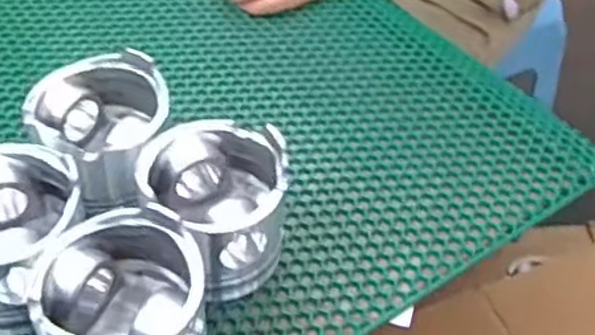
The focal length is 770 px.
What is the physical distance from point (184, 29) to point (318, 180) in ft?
0.679

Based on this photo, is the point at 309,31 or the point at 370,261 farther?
the point at 309,31

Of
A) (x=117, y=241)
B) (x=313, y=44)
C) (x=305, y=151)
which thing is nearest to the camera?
(x=117, y=241)

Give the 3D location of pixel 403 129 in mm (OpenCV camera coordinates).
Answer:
(86, -31, 616)

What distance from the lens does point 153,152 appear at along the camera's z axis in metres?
0.481

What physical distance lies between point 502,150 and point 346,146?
0.125 metres

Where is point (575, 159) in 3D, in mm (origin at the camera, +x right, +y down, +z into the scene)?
(220, -6, 600)

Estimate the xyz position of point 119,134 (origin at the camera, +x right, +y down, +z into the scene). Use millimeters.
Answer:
(-115, -22, 503)

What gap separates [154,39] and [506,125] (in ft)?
1.018

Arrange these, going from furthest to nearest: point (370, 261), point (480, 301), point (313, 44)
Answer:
point (480, 301) → point (313, 44) → point (370, 261)

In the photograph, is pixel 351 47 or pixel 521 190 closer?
pixel 521 190

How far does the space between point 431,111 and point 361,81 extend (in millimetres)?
65

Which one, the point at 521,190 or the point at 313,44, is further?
the point at 313,44

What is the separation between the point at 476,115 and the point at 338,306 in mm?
217

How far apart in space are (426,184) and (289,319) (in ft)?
0.513

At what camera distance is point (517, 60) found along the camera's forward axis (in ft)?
3.629

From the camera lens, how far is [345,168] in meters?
0.586

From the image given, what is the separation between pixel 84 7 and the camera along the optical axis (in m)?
0.708

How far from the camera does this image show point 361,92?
0.638 m

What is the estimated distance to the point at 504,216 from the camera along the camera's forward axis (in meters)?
0.560

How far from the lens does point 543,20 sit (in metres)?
1.079

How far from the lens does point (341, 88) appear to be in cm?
63.9

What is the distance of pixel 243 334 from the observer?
1.602ft
